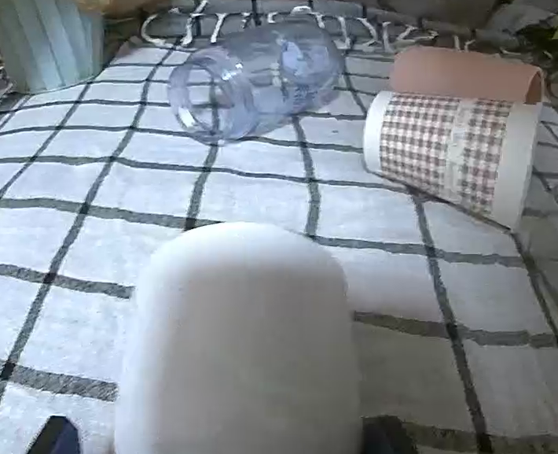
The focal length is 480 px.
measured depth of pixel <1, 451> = 0.131m.
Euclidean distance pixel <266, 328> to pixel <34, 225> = 0.176m.
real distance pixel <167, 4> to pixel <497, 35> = 0.373m.
